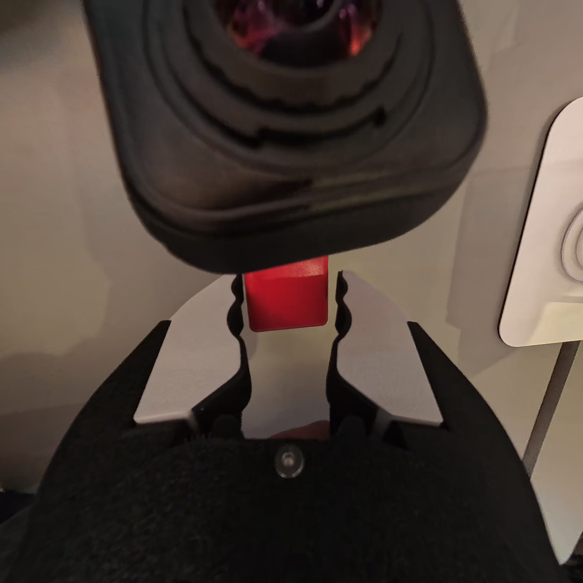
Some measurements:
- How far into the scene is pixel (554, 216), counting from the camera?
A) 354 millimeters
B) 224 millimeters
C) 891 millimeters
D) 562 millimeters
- B
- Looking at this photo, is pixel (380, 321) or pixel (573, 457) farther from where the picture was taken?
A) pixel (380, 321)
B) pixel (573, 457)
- B
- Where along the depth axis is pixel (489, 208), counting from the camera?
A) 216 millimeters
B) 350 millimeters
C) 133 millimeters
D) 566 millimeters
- A
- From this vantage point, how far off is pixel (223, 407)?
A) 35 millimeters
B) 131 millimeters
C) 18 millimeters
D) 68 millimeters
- D
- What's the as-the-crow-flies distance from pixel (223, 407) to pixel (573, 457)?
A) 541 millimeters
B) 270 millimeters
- A
